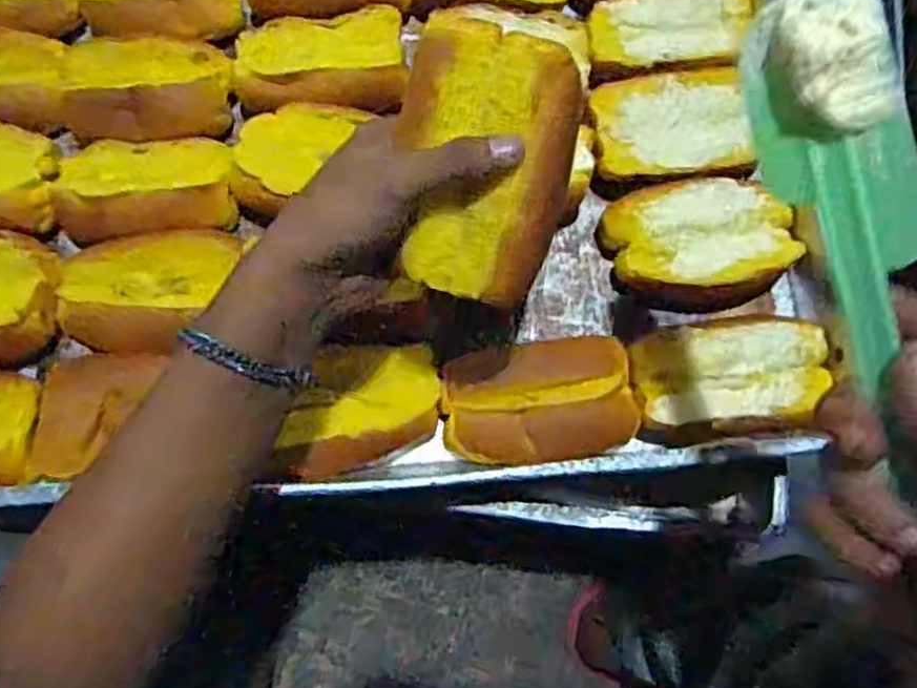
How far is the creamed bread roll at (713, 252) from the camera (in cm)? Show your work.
Edge pixels: (598, 243), (802, 243)
Actual size ≈ 13.0 cm
Size in pixels = 802 − 598 = 204 px
Focal length ≈ 780 px
Depth = focal length × actual size / size in pixels = 780 × 13.0 / 204 = 49.7 cm
